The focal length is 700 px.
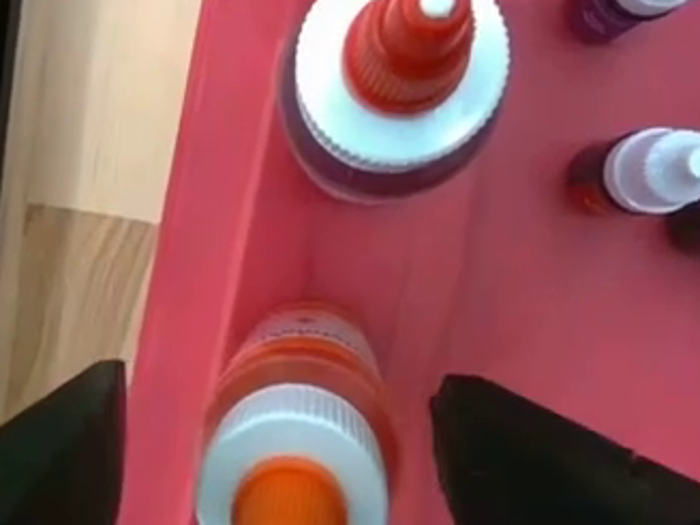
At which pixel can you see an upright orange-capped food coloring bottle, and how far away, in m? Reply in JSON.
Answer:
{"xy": [287, 472], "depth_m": 0.090}

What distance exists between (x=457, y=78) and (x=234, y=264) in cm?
11.6

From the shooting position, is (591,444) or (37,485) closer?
(37,485)

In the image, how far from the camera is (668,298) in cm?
19.5

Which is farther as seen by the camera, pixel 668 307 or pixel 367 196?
pixel 668 307

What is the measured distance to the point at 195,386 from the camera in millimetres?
191

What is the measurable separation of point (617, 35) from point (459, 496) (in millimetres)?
128

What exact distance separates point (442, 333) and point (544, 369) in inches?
1.11

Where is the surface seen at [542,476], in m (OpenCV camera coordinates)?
(0.021, 0.024, 0.081)

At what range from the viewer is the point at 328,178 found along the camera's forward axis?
0.120 metres

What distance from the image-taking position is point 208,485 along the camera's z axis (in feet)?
0.311

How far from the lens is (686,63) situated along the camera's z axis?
190mm

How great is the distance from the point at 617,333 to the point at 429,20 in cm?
14.5

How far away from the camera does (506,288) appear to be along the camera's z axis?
0.633 ft

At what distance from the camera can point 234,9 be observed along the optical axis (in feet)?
0.603

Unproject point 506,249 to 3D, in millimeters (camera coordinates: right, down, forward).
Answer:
(40, -3, 192)

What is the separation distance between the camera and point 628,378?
0.643 feet

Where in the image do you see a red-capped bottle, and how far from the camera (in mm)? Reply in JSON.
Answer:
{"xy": [403, 65], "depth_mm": 77}

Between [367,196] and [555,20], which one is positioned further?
[555,20]
